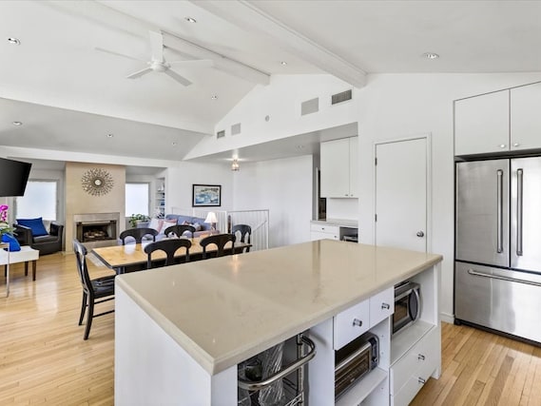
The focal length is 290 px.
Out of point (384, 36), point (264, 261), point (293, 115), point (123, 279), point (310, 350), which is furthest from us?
point (293, 115)

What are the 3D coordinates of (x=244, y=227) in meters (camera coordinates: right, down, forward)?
(-0.43, 0.41, 4.75)

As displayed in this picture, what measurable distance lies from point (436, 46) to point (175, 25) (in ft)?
9.26

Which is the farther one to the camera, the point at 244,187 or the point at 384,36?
the point at 244,187

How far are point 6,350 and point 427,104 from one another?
15.9 ft

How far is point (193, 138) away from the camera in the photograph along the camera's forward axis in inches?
282

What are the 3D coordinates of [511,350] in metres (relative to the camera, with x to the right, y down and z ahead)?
(2.13, 1.31, 2.52)

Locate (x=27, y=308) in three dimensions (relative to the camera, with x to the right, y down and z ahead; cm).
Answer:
(-302, 131, 356)

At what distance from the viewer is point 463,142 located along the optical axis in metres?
2.95

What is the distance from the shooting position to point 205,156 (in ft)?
24.4

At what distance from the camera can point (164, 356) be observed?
1.01 meters

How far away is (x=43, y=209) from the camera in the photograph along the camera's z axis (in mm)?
7961

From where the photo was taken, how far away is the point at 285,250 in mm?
2205

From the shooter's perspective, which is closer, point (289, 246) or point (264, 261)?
point (264, 261)

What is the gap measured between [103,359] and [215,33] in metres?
3.64

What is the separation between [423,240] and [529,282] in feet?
3.12

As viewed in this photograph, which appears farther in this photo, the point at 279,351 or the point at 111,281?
the point at 111,281

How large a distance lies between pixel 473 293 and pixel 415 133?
1.80 m

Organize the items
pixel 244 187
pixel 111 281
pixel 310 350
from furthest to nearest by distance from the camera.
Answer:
1. pixel 244 187
2. pixel 111 281
3. pixel 310 350

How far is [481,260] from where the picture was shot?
9.33 feet

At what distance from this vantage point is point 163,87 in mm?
5040

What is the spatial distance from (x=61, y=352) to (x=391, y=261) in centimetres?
291

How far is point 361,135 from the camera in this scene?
12.4 feet
